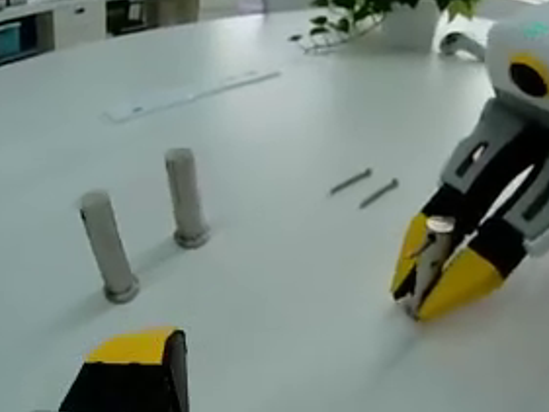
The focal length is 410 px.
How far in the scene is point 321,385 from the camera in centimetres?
19.0

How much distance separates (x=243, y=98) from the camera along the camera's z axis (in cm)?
54.4

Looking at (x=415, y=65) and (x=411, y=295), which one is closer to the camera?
(x=411, y=295)

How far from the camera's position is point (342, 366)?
0.199m

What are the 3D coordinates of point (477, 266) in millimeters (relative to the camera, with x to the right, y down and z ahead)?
(98, 32, 185)

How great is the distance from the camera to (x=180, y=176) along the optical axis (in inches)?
10.13

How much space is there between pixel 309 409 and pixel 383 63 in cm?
69.7

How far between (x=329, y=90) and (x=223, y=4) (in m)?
2.987

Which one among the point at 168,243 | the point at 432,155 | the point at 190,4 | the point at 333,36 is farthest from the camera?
the point at 190,4

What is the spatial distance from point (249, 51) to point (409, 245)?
26.32 inches

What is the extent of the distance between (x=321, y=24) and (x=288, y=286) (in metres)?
0.673

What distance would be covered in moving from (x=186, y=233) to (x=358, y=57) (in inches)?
24.13

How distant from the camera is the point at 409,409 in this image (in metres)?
0.173

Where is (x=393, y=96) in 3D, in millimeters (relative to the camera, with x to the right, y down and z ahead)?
(167, -157, 557)

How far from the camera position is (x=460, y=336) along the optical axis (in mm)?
205

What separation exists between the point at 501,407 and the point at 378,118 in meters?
0.385

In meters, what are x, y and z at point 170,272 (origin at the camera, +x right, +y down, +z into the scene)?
(-0.070, 0.043, 0.264)

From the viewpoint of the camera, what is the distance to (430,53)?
835mm

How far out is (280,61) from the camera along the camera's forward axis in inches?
28.55

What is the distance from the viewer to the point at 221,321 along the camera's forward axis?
22.9cm

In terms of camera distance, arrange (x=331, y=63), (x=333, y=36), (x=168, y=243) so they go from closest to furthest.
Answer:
(x=168, y=243)
(x=331, y=63)
(x=333, y=36)

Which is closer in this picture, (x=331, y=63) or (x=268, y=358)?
(x=268, y=358)

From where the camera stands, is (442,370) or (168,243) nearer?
(442,370)
